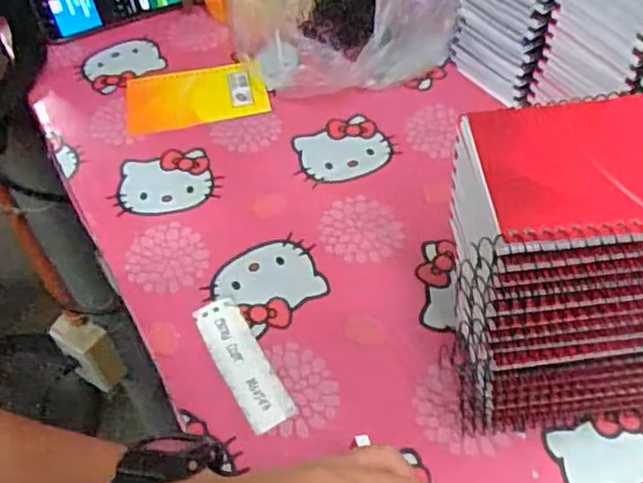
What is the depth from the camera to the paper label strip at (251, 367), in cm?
45.8
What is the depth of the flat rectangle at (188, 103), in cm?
63.9
